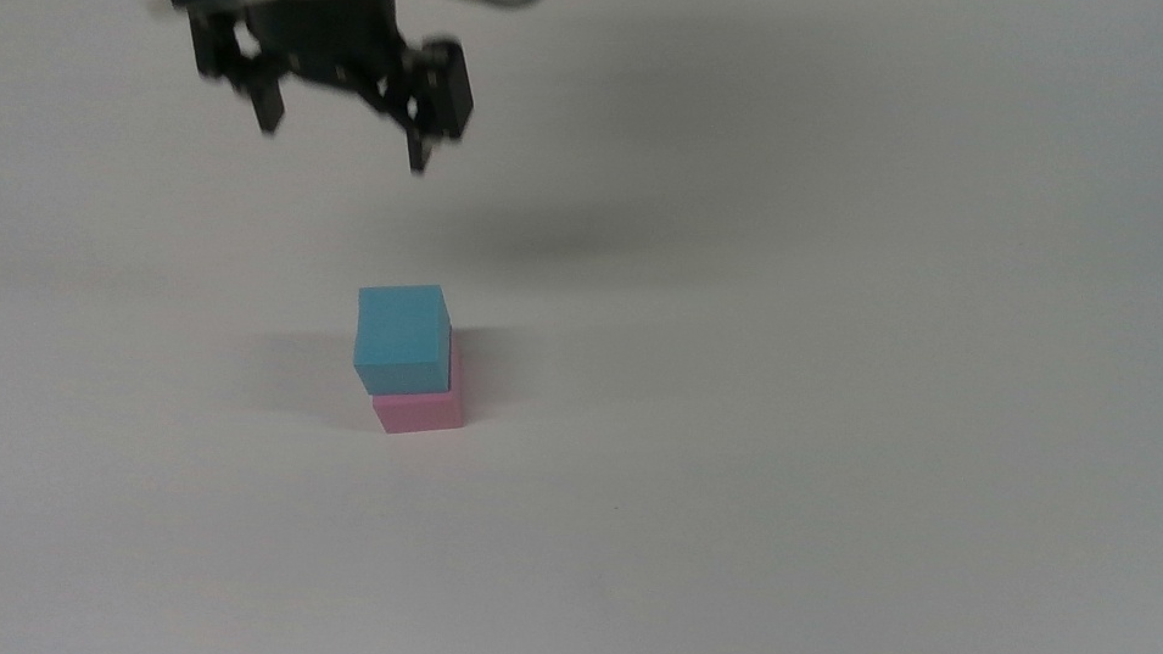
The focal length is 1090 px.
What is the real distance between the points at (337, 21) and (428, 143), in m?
0.118
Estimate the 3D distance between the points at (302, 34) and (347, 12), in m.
0.026
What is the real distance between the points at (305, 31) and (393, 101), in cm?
8.0
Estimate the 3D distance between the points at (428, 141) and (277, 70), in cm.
9.1
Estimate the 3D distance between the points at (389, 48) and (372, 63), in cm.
1.5
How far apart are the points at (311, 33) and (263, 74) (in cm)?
8.3
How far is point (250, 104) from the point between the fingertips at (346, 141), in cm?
5.8
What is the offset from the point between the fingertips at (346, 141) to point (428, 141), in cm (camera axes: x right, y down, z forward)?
5.6, 0.5, -3.0
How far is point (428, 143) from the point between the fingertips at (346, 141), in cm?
6.4
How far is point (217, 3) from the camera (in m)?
0.572
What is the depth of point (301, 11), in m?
0.515
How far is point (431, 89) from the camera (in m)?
0.582
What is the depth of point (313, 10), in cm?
51.5
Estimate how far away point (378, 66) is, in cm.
57.7
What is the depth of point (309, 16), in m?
0.518
